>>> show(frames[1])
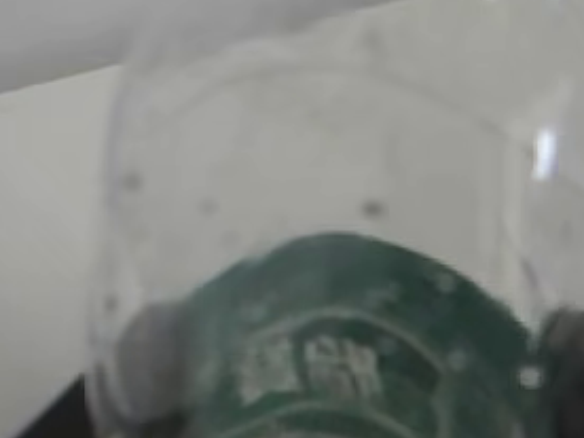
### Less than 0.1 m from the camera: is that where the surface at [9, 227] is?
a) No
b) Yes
a

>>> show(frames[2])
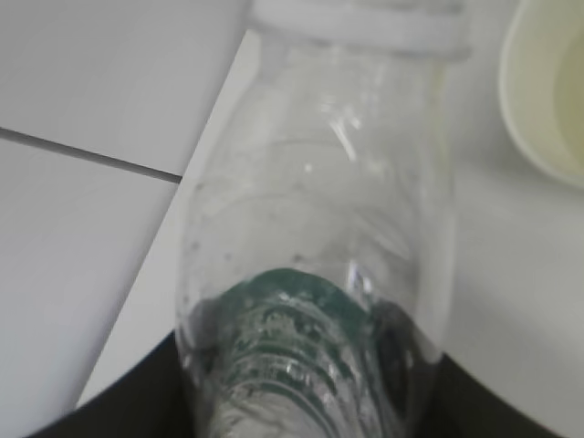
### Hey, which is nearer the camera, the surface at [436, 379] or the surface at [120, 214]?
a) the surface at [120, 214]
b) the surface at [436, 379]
b

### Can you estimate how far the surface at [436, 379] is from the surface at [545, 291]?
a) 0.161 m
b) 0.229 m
a

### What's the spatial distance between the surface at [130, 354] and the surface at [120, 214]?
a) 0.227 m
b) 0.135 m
b

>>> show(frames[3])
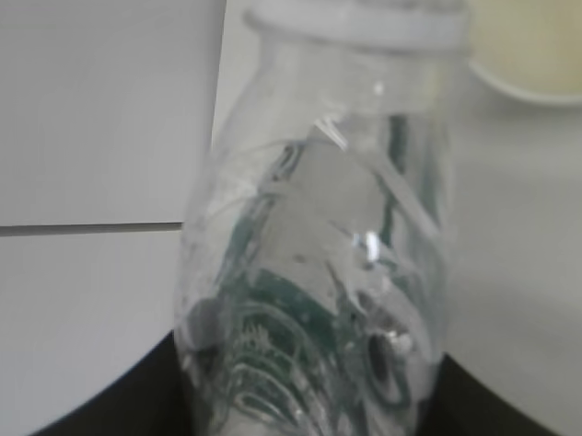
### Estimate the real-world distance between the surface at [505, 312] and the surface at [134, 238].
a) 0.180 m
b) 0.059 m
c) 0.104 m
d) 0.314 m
d

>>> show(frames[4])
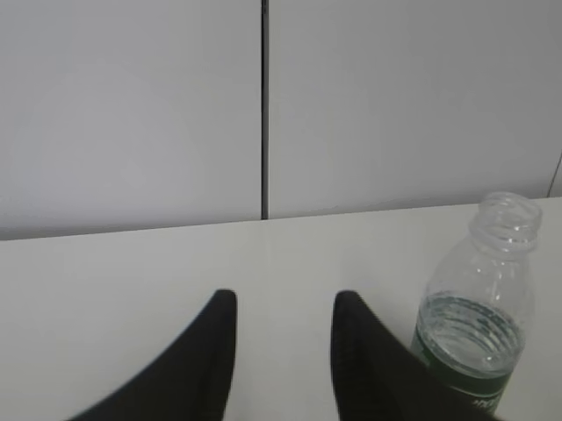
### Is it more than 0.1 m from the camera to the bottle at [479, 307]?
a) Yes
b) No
a

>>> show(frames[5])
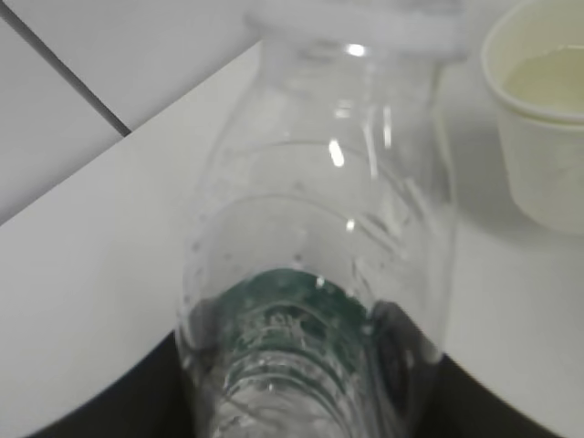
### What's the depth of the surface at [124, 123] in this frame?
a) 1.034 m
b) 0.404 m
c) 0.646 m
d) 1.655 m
b

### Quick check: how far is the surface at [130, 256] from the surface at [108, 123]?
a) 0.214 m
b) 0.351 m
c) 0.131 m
c

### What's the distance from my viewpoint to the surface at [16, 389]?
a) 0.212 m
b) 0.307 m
b

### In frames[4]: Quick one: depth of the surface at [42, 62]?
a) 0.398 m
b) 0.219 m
a

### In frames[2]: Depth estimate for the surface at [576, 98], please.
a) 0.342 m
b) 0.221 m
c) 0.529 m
b

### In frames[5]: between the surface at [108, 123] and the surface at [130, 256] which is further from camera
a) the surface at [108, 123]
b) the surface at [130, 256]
a

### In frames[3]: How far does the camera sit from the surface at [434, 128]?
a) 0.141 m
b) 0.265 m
b

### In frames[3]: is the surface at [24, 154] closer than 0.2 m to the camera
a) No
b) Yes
a

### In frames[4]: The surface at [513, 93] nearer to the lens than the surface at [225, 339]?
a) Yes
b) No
b

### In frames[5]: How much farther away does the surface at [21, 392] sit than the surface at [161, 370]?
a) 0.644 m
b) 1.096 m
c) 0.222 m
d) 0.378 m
c

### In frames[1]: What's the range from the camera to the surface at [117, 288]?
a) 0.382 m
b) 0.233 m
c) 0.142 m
b

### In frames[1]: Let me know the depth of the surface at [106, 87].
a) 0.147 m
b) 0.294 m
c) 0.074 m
b

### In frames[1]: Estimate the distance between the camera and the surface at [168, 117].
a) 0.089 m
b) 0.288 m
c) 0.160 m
b

